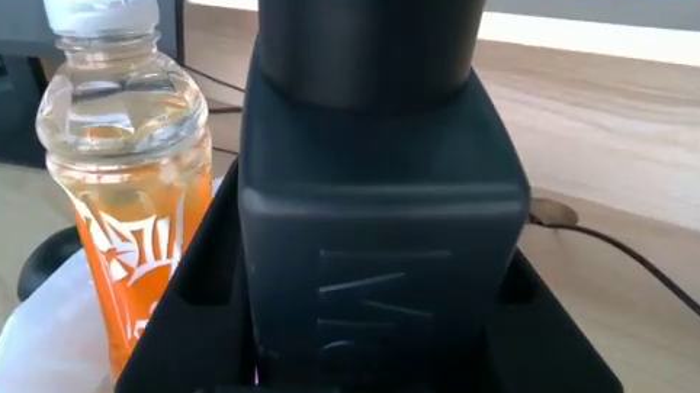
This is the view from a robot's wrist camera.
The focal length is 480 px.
The z-distance from the camera to point (513,83) is 38.1 cm.
Looking at point (304,287) and point (612,118), the camera sits closer to point (304,287).
The z-distance from the camera to point (607,163) is 37.8 cm.
The estimated distance from point (304,287) to point (417,292) is 1.6 cm.
